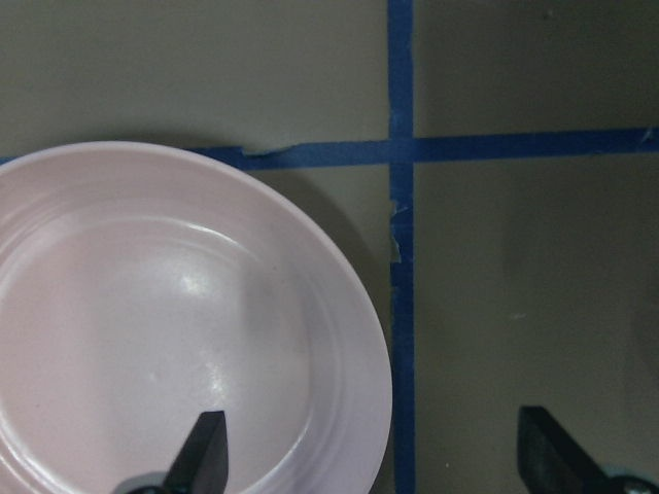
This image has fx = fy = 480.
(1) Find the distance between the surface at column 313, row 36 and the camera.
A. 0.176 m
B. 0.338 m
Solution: A
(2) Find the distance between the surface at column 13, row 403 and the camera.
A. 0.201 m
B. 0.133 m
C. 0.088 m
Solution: A
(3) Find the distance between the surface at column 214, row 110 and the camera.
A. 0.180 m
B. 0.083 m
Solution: A
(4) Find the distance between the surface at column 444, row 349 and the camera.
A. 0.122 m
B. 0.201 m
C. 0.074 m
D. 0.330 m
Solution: B
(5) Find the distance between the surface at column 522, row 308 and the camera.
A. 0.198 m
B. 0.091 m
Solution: A
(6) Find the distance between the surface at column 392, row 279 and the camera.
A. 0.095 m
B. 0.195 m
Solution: B
